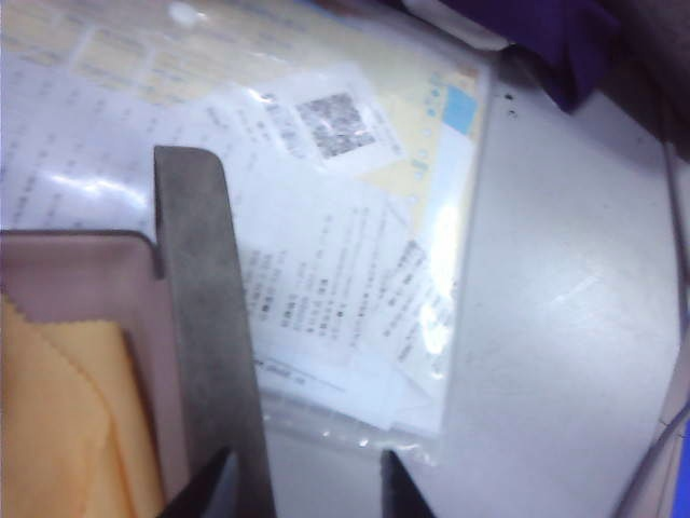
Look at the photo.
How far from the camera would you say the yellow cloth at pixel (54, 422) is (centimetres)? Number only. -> 15.0
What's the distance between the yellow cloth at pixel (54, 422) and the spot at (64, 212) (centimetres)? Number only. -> 7.5
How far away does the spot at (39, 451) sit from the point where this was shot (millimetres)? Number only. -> 147
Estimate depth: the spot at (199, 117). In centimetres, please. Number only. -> 20.5
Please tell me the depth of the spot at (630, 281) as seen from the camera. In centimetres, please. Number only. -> 25.7
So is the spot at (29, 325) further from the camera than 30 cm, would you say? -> no
